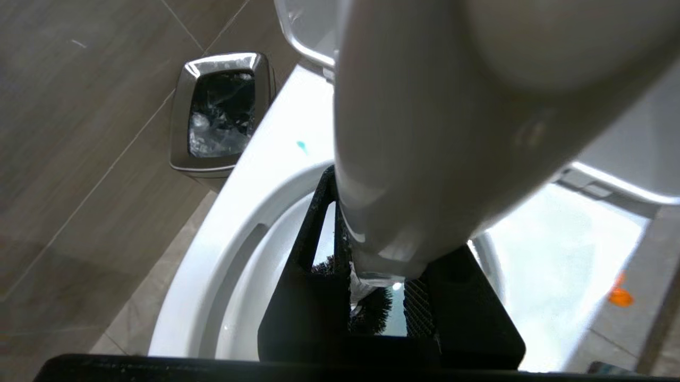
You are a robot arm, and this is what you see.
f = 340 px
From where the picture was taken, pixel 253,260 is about 42.8 cm away.
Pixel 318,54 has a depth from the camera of 37.6 cm.
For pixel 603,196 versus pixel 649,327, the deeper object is pixel 649,327.
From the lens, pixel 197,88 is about 61.7 cm away.
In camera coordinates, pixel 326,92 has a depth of 40.8 cm.
